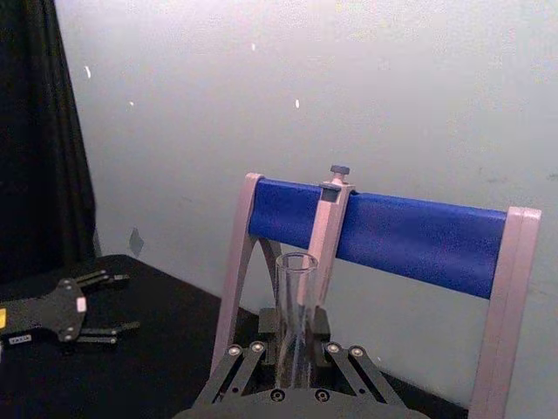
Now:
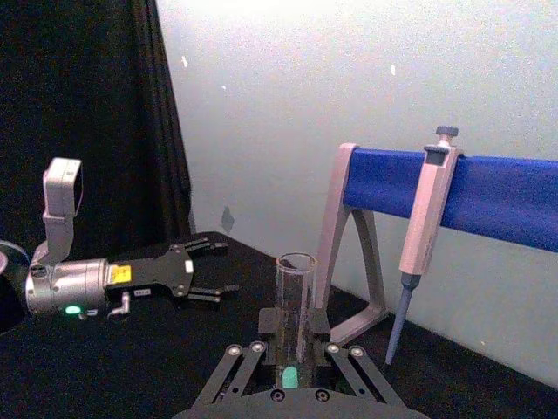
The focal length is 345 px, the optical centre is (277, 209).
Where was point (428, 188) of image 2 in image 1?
[322, 224]
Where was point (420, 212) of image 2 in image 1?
[317, 244]
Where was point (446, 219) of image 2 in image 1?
[341, 251]
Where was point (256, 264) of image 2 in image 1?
[164, 293]
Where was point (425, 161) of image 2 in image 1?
[321, 198]
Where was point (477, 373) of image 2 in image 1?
hidden
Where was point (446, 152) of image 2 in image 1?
[339, 190]
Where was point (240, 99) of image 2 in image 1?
[148, 116]
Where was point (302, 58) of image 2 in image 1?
[212, 82]
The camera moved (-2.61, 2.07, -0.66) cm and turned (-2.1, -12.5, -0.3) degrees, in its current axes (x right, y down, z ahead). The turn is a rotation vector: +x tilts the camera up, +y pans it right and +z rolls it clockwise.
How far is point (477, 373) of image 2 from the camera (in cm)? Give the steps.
Same point in image 1: hidden, so can't triangulate
Depth by eye: about 40.9 cm
